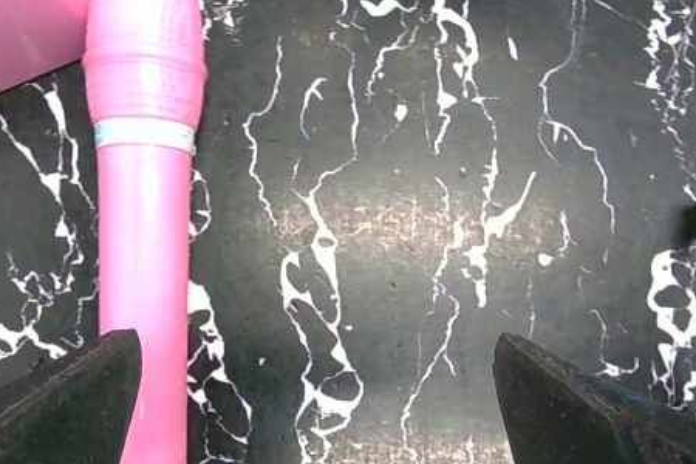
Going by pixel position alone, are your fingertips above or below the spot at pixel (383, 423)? above
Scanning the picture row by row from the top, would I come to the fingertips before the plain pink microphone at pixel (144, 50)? no
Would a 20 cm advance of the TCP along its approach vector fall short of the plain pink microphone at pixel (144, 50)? no
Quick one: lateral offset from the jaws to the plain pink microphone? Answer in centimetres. left by 6.3 cm
